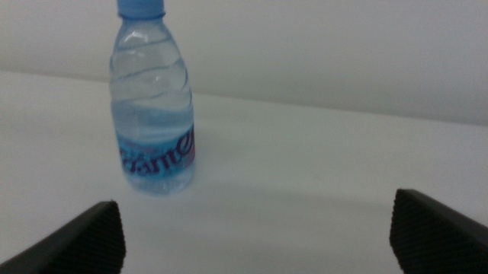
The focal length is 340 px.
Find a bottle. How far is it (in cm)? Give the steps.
Location: (151, 106)
Edge pixels: (111, 99), (190, 94)
Size in the image = √((190 − 111)² + (99 − 94)²) = 79 px
Actual size ≈ 6.1 cm
Distance from the camera = focal length × actual size / size in the image = 340 × 6.1 / 79 = 26.3 cm
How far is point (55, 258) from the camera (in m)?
0.086
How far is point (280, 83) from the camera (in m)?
0.509
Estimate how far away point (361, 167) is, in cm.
37.2
